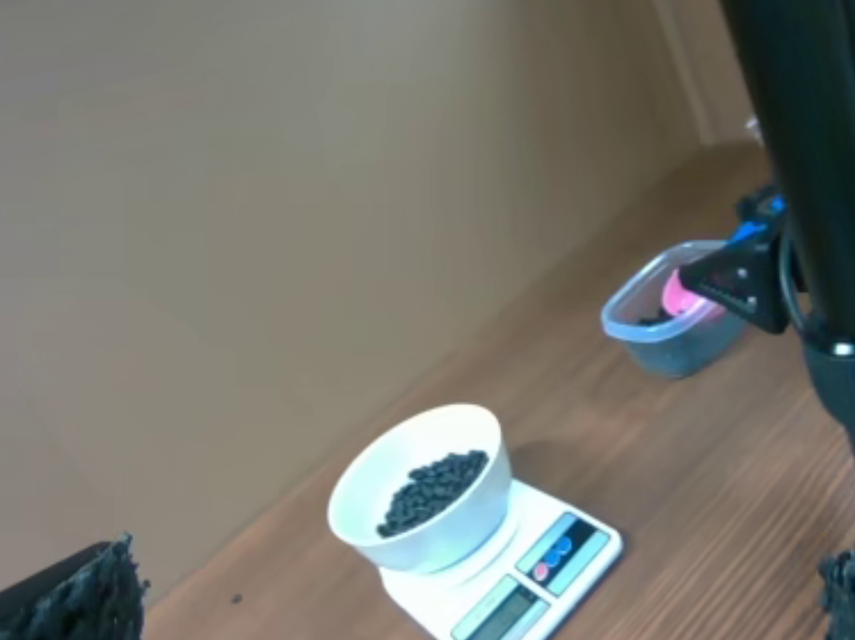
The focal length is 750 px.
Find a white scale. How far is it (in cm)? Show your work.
Pixel: (490, 604)
Edges: (435, 635), (560, 501)
Span in the image = sqrt((560 - 435)**2 + (635 - 501)**2) = 183 px
True span ~ 14.8 cm
Depth = focal length * true span / span in the image = 750 * 14.8 / 183 = 60.7 cm
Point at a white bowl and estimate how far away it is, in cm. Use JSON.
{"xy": [456, 428], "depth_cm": 70.0}
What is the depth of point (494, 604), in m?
0.579
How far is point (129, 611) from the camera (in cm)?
9.4
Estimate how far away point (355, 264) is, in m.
0.937
